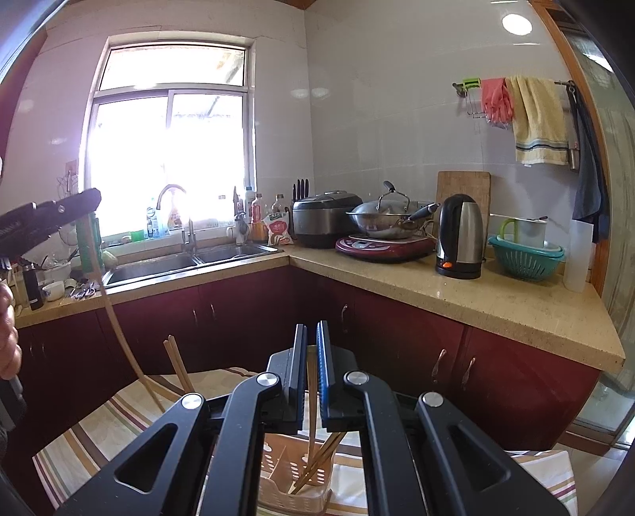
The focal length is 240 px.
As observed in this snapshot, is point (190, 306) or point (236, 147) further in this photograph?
point (236, 147)

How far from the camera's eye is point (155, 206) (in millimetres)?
1106

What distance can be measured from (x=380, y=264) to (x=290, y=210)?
691 millimetres

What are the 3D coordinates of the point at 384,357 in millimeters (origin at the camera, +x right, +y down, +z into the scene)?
(217, 252, 659)

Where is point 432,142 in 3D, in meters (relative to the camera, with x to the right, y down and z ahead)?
(0.567, -0.599, 0.910)

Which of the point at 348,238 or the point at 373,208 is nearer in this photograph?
the point at 373,208

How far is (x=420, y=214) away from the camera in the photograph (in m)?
0.655

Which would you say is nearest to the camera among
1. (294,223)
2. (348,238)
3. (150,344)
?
(150,344)

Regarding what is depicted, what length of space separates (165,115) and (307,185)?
104.4 centimetres

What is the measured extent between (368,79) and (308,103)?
590 mm

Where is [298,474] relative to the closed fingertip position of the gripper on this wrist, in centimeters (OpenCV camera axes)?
(-1.8, 25.3, 12.8)

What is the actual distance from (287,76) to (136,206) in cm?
138.1

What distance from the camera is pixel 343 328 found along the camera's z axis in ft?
2.631

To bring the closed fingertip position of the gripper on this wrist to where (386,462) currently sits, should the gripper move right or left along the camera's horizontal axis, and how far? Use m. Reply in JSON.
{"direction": "right", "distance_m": 0.017}

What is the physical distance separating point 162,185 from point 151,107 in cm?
56.5

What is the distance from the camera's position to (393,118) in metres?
1.038

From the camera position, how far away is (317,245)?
42.05 inches

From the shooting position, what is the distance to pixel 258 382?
0.077 m

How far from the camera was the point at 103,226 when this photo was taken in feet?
3.345

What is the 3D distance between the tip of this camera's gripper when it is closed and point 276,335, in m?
0.943

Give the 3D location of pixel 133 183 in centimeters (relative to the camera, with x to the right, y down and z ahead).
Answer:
(-104.3, -52.0, 108.6)

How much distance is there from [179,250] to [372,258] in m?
1.027

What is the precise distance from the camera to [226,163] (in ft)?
4.631

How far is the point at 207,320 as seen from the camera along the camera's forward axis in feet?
2.711

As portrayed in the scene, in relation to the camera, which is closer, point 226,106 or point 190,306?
point 190,306

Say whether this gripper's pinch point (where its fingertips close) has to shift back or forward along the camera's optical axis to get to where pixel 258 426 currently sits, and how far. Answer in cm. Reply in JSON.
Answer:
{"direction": "back", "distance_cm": 7.0}

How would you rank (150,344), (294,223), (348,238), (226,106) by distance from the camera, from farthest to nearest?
(226,106), (294,223), (348,238), (150,344)
